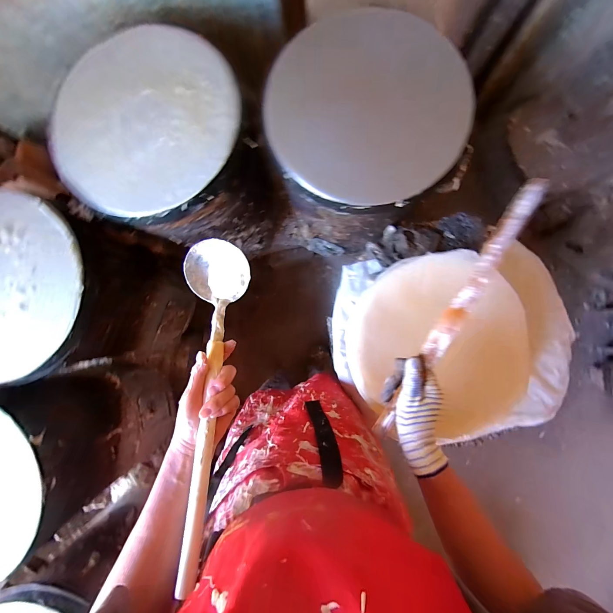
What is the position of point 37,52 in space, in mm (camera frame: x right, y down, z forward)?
(-643, -609, 647)

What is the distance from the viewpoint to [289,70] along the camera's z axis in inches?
19.92

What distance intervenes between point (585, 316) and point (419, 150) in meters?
1.311

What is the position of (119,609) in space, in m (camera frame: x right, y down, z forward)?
(-0.164, 0.265, 0.236)

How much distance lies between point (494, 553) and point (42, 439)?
0.760m

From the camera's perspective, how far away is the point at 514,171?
1.093m

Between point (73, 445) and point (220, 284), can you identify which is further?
point (73, 445)

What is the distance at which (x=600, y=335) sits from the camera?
118.9cm

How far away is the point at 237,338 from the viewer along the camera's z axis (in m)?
1.298

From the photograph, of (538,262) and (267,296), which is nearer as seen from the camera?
(538,262)

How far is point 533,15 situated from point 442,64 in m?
0.806

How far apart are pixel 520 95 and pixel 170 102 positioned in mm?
1309

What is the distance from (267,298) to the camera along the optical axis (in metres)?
1.329

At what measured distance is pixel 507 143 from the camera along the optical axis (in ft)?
3.472

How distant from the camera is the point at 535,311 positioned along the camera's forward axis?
692mm

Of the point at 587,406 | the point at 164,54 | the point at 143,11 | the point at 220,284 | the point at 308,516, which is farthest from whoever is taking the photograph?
the point at 587,406

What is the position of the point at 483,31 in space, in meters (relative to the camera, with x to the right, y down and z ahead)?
(0.682, -1.056, 1.039)

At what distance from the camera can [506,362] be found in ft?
1.919

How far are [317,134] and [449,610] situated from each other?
68.3cm

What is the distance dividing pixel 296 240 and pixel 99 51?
0.647 meters

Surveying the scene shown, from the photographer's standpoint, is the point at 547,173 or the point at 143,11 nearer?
the point at 143,11

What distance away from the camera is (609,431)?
1.225 metres

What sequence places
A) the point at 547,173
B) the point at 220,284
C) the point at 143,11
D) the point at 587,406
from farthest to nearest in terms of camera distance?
the point at 587,406, the point at 547,173, the point at 143,11, the point at 220,284
